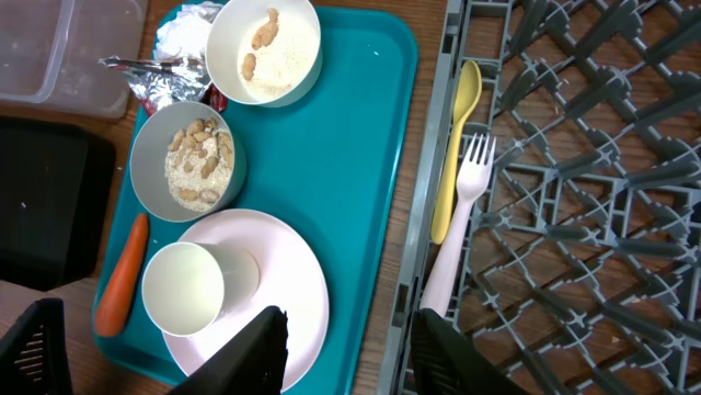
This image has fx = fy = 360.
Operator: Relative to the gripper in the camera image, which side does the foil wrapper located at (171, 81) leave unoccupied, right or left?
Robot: Right
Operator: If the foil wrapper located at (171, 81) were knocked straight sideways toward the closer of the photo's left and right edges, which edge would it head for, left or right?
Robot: Left
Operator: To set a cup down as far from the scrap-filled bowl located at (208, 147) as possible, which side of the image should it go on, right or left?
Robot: Right
